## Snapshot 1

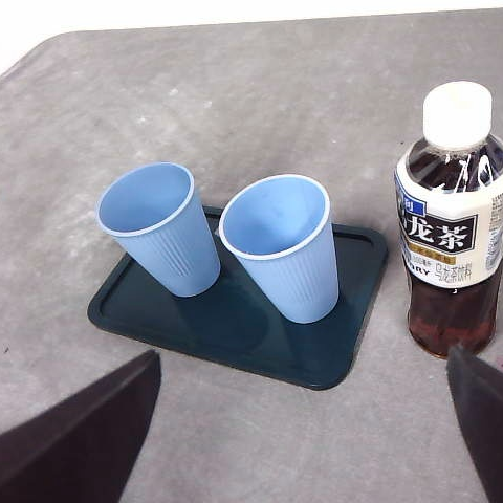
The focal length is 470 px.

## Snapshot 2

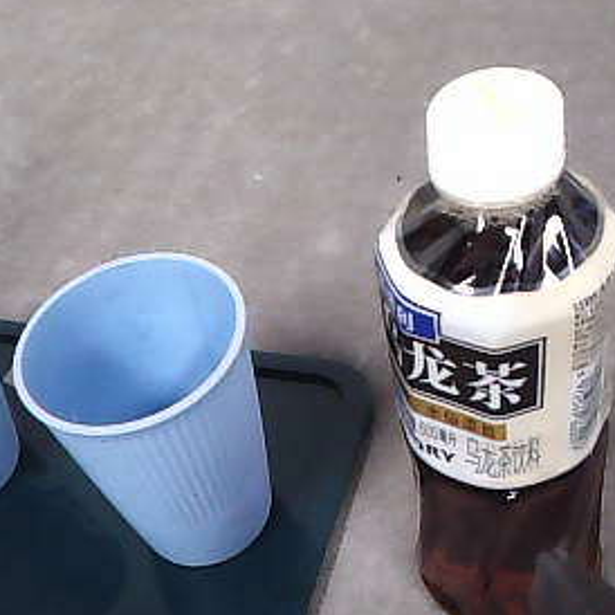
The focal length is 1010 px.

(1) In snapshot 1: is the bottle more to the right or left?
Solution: right
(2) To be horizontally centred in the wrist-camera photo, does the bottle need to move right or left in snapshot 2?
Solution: left
